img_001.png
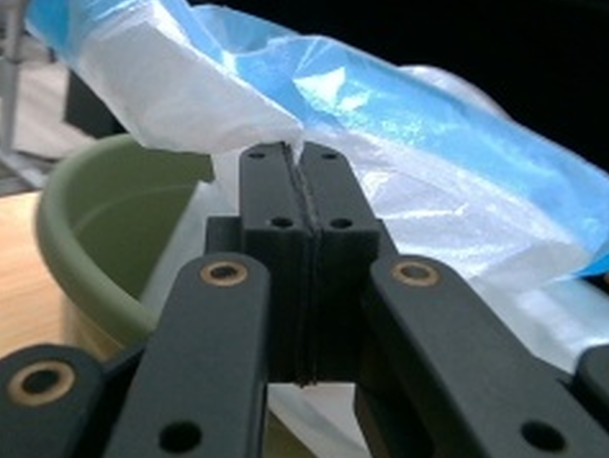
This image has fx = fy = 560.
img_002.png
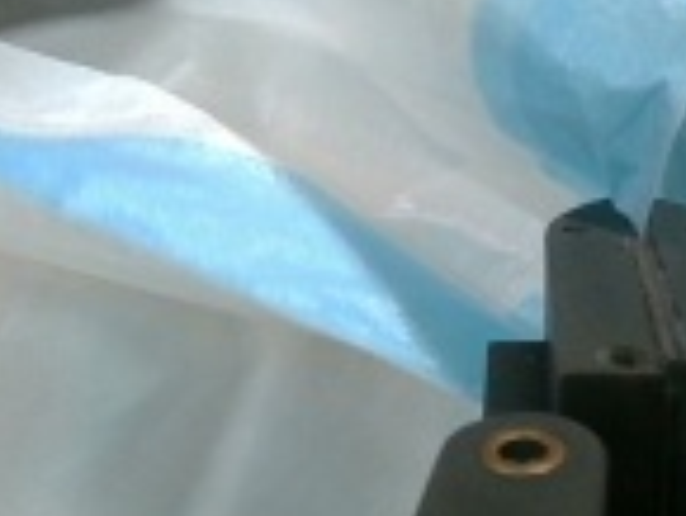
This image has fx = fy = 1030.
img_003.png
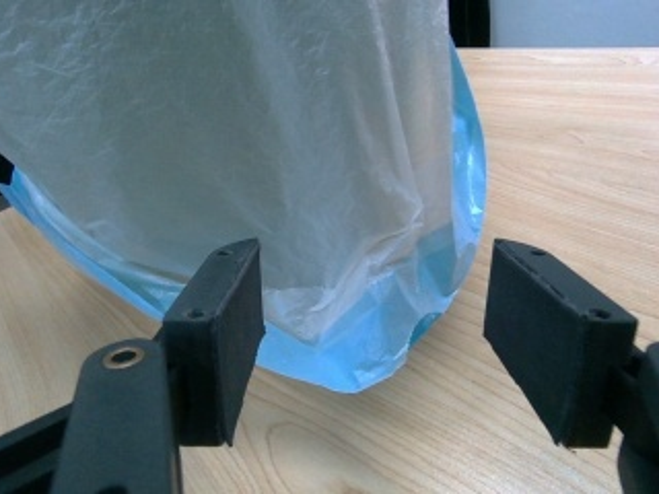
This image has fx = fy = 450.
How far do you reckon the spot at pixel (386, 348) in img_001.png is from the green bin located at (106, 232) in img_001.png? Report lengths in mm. approx 213 millimeters
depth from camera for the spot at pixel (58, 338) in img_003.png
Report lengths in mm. I'd estimate 264 millimeters.
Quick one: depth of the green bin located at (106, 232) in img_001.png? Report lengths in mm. Roughly 259 millimeters.
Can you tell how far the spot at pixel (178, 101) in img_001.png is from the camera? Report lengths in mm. Depth: 141 millimeters.
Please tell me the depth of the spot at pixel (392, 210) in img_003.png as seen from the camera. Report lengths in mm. The depth is 145 millimeters.
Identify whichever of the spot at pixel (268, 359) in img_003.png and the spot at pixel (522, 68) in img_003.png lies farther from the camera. The more distant is the spot at pixel (522, 68) in img_003.png.
